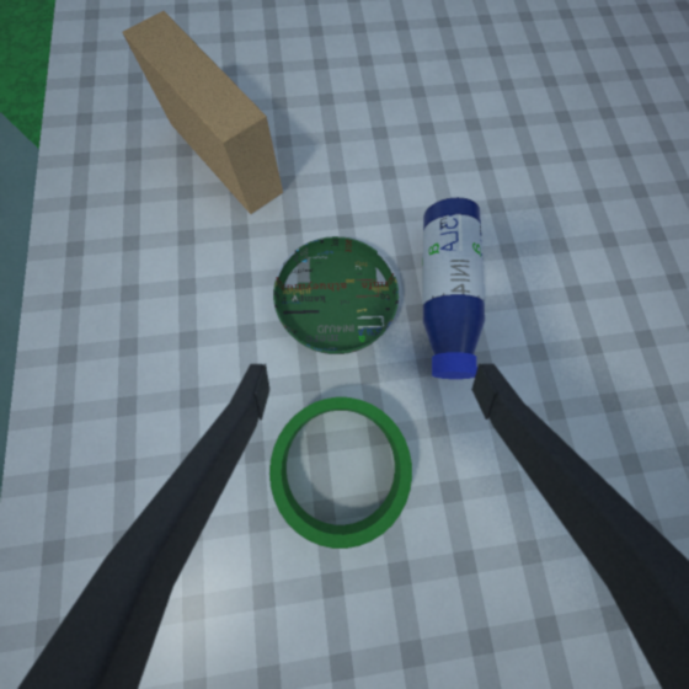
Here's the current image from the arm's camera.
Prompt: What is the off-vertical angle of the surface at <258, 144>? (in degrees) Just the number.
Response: 0

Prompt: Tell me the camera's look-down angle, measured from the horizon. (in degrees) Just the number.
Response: 75

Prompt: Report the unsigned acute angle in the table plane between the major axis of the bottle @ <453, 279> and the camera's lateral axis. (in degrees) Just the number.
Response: 86

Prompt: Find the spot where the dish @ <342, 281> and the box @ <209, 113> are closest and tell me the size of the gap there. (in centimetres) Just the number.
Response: 5.9

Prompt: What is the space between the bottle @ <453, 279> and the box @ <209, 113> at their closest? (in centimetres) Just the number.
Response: 12.0

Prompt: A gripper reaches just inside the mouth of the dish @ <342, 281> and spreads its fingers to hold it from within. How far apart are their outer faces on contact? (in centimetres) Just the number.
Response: 9.1

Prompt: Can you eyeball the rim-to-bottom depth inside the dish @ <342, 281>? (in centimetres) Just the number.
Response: 1.4

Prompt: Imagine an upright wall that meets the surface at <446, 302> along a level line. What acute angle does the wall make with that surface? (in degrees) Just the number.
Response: 59

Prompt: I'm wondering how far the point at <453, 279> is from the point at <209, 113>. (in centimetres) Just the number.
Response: 19.4

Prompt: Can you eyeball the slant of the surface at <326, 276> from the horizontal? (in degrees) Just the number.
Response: 0

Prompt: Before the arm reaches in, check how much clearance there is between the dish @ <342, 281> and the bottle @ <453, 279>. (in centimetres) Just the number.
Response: 1.8

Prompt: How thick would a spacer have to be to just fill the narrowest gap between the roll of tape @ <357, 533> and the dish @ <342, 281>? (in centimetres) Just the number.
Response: 3.1

